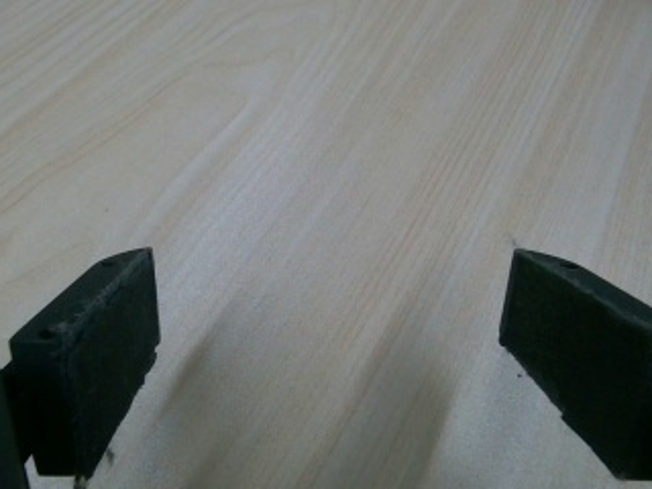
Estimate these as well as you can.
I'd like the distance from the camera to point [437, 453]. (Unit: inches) 4.4 inches
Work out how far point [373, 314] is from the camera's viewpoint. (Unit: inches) 5.0 inches
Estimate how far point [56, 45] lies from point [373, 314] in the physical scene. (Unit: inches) 6.1 inches
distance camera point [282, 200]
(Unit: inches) 5.5 inches
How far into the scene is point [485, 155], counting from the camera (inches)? 6.2 inches
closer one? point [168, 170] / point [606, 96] point [168, 170]
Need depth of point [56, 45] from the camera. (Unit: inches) 6.3 inches
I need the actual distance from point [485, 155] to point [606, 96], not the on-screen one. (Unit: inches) 2.4 inches
